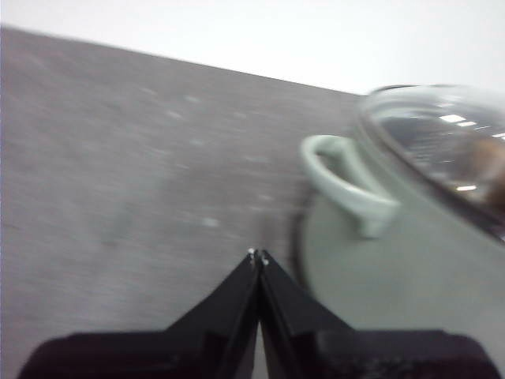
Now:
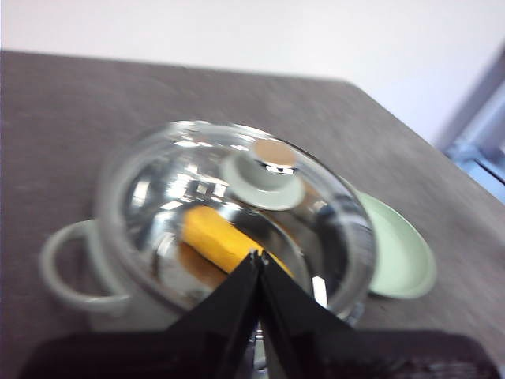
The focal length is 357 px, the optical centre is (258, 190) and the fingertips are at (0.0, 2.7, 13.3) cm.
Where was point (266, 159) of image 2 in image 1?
out of view
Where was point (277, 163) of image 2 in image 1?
out of view
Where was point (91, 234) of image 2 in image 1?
[346, 148]
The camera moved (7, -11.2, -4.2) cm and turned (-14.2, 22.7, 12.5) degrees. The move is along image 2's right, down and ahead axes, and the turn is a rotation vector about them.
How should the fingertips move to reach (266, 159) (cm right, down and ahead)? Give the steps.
Same point in image 1: out of view, so can't triangulate
Depth ≈ 26.7 cm
Right of the camera = (x - centre x) × depth / focal length = (266 - 258) × 26.7 / 357 = 0.6 cm
Down from the camera = (y - centre y) × depth / focal length = (159 - 190) × 26.7 / 357 = -2.3 cm
From the fingertips = (right, down, depth) - fingertips = (0.6, -2.3, 26.7) - (0.0, 2.7, 13.3) = (0.6, -5.0, 13.4) cm
Between the fingers? no
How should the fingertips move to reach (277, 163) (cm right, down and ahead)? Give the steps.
Same point in image 1: out of view, so can't triangulate
Depth ≈ 26.6 cm
Right of the camera = (x - centre x) × depth / focal length = (277 - 258) × 26.6 / 357 = 1.4 cm
Down from the camera = (y - centre y) × depth / focal length = (163 - 190) × 26.6 / 357 = -2.0 cm
From the fingertips = (right, down, depth) - fingertips = (1.4, -2.0, 26.6) - (0.0, 2.7, 13.3) = (1.4, -4.7, 13.3) cm
Between the fingers? no
